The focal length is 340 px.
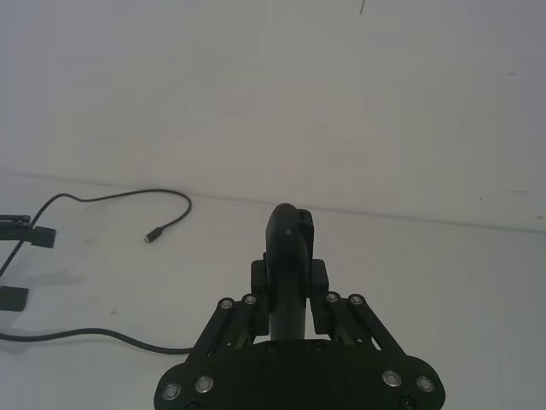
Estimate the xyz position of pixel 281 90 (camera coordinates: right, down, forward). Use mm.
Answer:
(10, -186, 547)

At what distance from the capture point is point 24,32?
58.6cm

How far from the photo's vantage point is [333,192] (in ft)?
2.057

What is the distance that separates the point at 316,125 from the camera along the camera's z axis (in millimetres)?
566

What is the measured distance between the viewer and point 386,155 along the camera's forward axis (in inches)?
22.42

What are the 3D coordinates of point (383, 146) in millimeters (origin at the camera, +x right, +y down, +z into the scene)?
(182, -98, 561)

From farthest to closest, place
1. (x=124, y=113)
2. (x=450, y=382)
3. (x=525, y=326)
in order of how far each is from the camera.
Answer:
(x=124, y=113)
(x=525, y=326)
(x=450, y=382)

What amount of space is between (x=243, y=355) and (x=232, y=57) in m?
0.515

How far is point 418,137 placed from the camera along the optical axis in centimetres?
54.3

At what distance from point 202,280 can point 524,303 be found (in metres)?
0.435

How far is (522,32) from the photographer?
17.50 inches

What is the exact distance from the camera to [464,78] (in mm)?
485

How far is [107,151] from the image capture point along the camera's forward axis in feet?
2.240

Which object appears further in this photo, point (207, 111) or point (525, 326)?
point (207, 111)

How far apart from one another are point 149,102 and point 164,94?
3.5 cm

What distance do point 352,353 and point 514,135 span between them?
554 millimetres

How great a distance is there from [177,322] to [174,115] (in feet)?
1.224

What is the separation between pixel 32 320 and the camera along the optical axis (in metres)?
0.400

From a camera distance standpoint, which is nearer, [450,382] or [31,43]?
[450,382]

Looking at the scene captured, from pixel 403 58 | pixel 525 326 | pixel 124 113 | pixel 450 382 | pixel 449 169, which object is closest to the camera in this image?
pixel 450 382

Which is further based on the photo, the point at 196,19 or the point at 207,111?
the point at 207,111

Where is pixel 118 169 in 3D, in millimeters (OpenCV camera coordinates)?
(-330, -75, 703)

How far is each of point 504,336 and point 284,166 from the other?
40.9 centimetres
